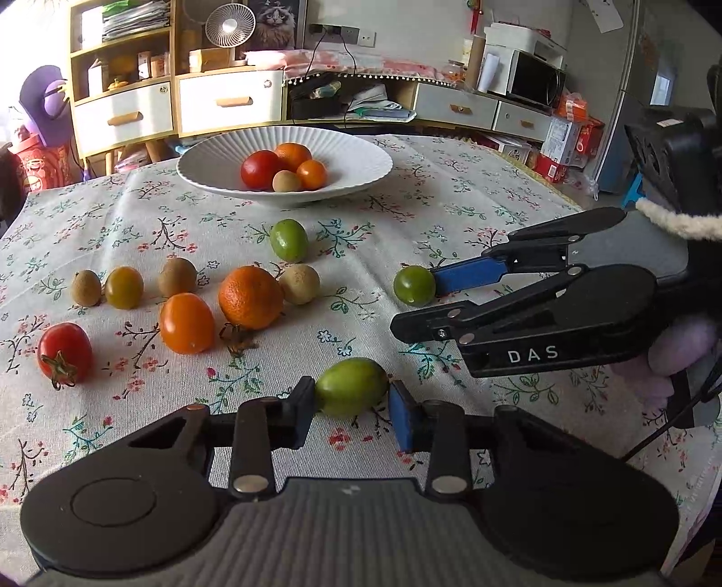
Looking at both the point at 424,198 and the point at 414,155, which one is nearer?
the point at 424,198

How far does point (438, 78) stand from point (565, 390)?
1.389m

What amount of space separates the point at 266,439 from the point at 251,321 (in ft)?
0.342

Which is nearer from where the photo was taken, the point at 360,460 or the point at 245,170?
the point at 360,460

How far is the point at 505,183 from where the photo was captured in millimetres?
406

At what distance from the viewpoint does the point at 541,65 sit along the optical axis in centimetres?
110.9

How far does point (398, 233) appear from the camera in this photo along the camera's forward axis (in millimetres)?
268

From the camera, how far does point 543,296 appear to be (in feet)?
0.403

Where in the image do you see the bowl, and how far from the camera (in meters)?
(361,154), 0.333 meters

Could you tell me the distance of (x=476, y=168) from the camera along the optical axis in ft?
1.432

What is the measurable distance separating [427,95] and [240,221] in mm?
1237

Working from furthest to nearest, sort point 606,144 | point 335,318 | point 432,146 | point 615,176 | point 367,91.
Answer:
point 615,176, point 606,144, point 367,91, point 432,146, point 335,318

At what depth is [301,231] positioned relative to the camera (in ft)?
0.755

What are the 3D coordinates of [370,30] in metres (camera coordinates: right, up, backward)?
(0.085, 1.217, -1.095)

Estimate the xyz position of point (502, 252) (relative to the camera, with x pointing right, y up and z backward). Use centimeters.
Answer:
(8.9, 3.3, -18.1)

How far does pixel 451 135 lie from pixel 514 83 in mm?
427

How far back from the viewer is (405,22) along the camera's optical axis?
1.094 meters

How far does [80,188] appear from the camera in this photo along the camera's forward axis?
0.317 meters
